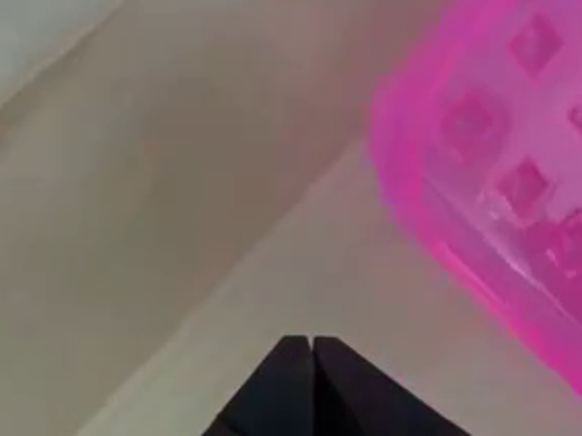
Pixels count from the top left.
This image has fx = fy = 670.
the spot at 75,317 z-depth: 12.5 centimeters.
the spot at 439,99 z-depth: 12.9 centimeters.
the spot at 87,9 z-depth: 11.6 centimeters.
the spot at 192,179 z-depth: 12.4 centimeters.
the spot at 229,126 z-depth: 12.4 centimeters.
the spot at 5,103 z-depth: 11.6 centimeters.
